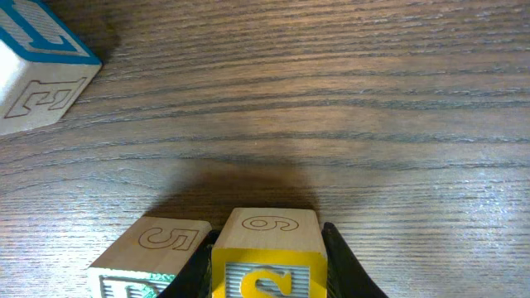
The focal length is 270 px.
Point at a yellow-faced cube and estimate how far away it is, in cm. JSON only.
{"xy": [269, 257], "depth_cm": 7.3}
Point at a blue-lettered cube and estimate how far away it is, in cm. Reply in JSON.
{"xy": [50, 67], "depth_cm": 7.3}
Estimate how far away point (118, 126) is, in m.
0.099
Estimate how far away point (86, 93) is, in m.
0.097
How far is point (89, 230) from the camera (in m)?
0.113
